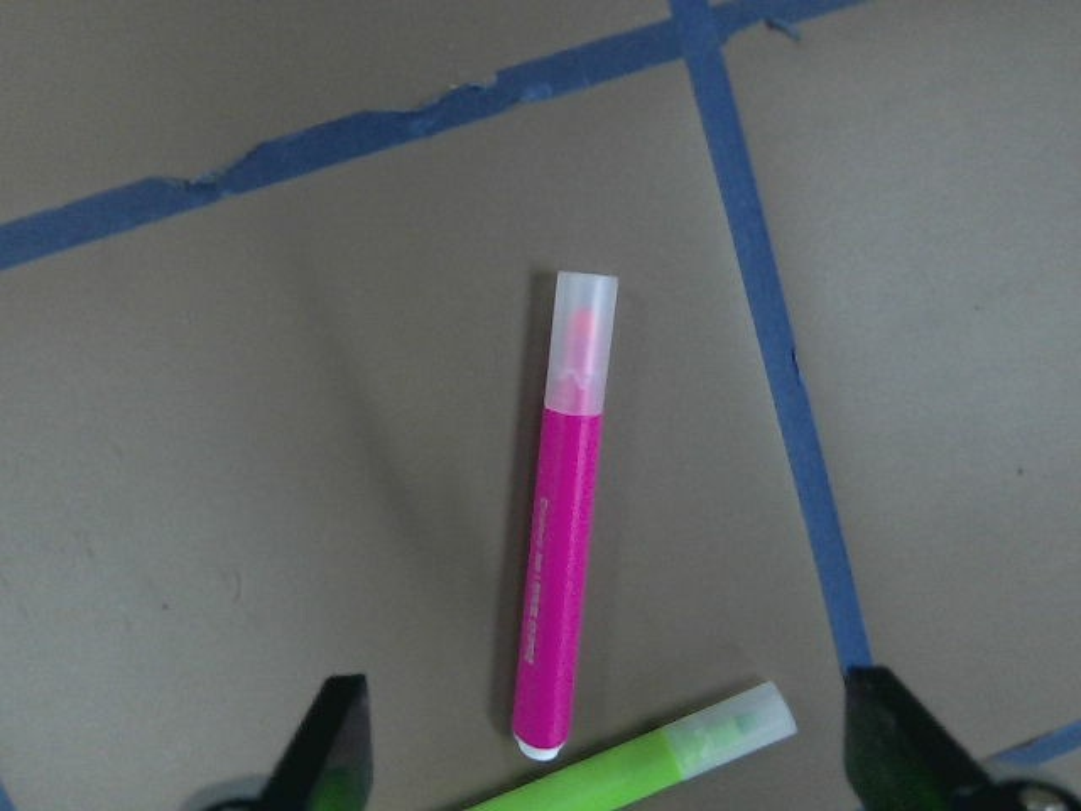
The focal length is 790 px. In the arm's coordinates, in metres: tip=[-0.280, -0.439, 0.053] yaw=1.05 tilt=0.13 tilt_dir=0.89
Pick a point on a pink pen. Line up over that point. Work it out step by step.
Pink pen: at (583, 313)
Going straight down, the gripper lands at: (567, 603)
Error right in the image ≈ 0.005 m
Error up in the image ≈ 0.076 m
Image right, in the arm's axes = (cos(yaw), sin(yaw)) = (cos(1.05), sin(1.05)) = (0.498, 0.867)
Image up, in the arm's axes = (-sin(yaw), cos(yaw)) = (-0.867, 0.498)
Move = error right · image right + error up · image up = 0.005 · (0.498, 0.867) + 0.076 · (-0.867, 0.498) = (-0.063, 0.042) m
Target = tip + move = (-0.280, -0.439) + (-0.063, 0.042) = (-0.343, -0.397) m
Distance to move = √((-0.063)² + 0.042²) = 0.076 m
Lined up to begin with (within 0.02 m)? 0.076 ≥ 0.02, so no
